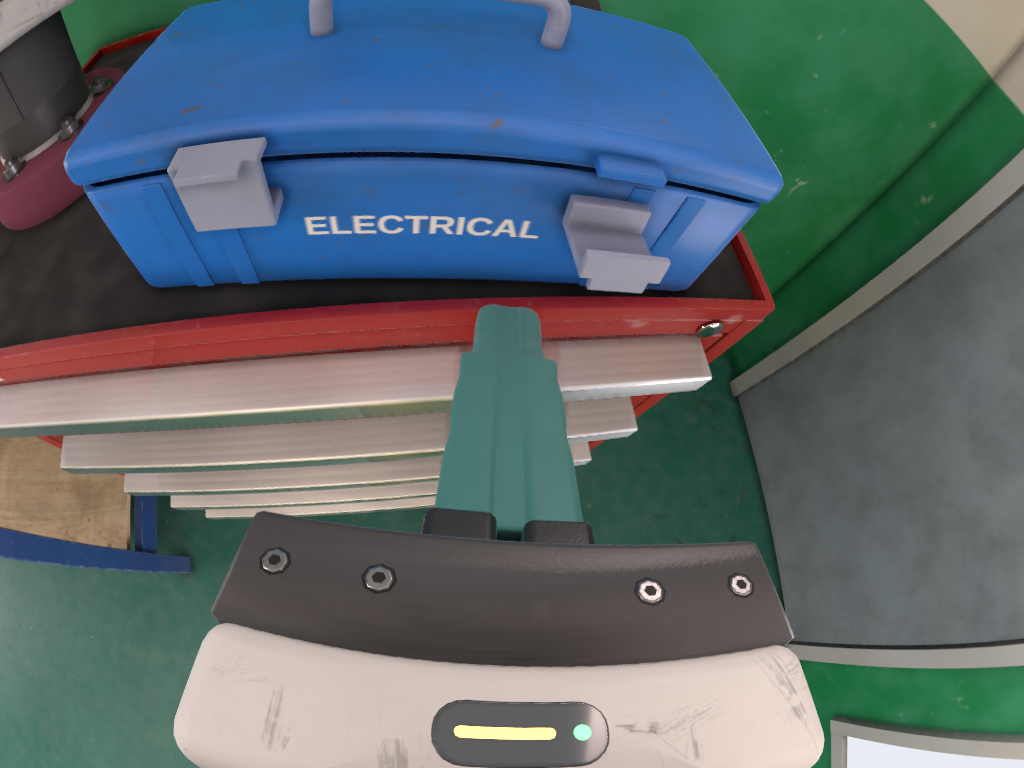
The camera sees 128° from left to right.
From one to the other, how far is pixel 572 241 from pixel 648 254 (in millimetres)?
37

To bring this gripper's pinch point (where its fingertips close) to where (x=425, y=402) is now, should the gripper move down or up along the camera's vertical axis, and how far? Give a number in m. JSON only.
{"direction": "down", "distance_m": 0.032}

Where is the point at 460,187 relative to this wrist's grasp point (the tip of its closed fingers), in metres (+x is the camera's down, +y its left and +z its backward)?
(-0.066, 0.021, -0.021)

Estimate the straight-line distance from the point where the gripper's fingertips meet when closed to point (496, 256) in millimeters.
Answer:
86

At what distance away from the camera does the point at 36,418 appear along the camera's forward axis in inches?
7.64

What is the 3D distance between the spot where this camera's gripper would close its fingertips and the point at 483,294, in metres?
0.10

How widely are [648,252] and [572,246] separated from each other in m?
0.04

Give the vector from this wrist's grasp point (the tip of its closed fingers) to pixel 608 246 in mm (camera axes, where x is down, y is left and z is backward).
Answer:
(-42, -46, -32)

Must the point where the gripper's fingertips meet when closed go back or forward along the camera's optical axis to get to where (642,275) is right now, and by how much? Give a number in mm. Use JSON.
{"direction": "forward", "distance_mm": 25}

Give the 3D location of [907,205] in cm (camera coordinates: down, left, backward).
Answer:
(-42.7, -94.7, -74.4)

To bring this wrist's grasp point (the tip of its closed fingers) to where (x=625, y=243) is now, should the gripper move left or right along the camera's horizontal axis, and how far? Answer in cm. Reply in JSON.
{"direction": "right", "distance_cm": 5.5}

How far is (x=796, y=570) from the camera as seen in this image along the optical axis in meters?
1.15

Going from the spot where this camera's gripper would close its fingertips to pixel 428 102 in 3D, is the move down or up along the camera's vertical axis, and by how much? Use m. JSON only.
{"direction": "up", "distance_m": 0.090}

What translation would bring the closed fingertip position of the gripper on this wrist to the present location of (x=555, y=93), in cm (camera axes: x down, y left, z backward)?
(-10.7, -2.1, -0.6)

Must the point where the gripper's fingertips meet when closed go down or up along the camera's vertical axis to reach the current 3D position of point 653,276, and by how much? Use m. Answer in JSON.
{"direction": "up", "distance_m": 0.027}

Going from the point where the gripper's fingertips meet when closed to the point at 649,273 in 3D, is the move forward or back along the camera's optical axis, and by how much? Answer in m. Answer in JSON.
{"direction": "forward", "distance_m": 0.024}

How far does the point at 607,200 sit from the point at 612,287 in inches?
1.67

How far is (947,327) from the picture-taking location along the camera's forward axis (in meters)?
0.67

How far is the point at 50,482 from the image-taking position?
68.6 cm

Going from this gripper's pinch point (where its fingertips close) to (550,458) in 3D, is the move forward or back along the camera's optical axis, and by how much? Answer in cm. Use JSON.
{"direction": "back", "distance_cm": 7.3}
